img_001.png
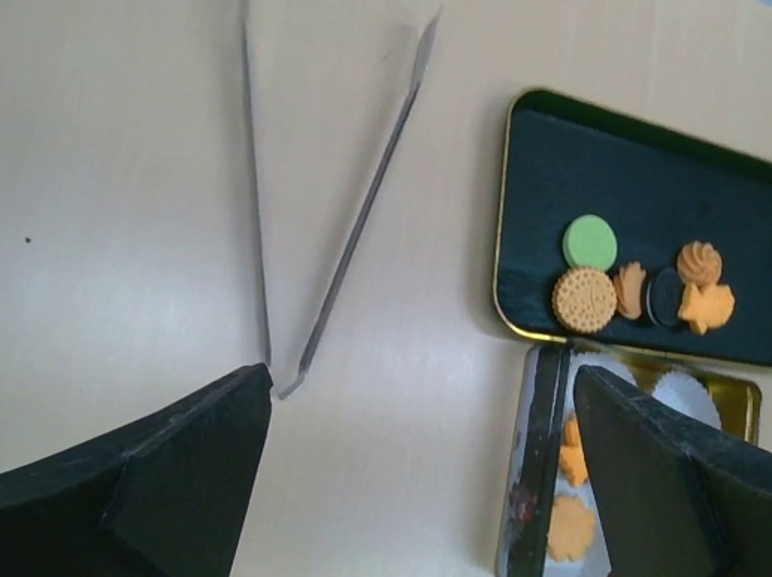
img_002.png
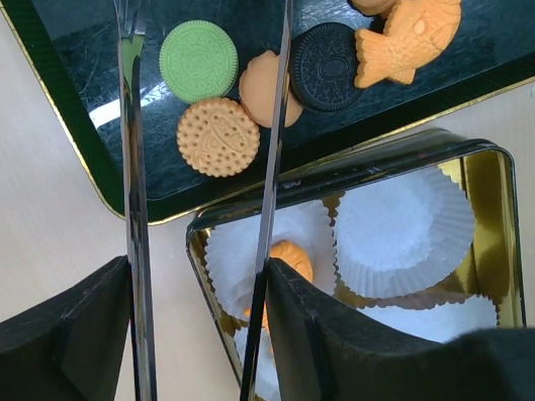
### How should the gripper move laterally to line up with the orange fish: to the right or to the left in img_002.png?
Right.

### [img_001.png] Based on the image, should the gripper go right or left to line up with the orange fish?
Right.

